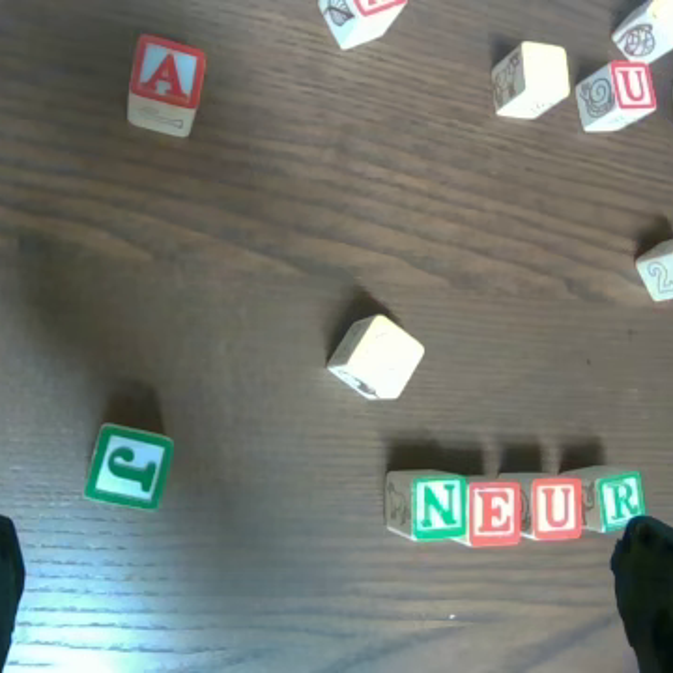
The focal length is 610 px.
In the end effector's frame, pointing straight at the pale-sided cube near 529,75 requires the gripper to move up.
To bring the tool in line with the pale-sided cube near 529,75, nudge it right.
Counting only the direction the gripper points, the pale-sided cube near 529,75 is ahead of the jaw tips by 11.6 inches.
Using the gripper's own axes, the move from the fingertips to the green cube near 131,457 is 2.9 inches left, 3.2 inches down and 5.1 inches forward.
